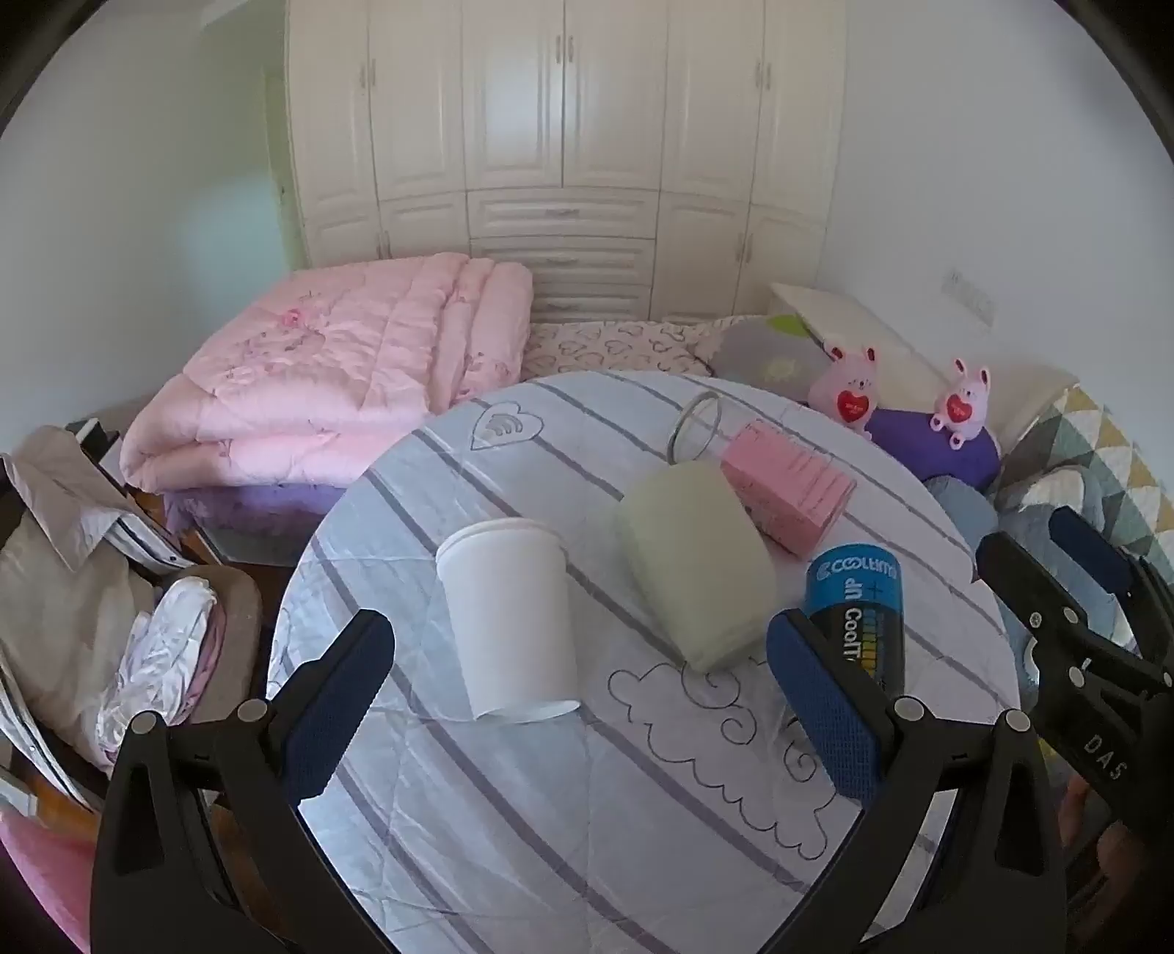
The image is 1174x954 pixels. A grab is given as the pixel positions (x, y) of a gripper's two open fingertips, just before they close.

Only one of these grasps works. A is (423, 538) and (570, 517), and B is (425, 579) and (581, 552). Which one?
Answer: B

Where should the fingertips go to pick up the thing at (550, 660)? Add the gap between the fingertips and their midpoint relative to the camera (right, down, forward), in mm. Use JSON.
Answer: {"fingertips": [[433, 642], [592, 618]], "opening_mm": 83, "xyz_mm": [-33, 75, 219]}

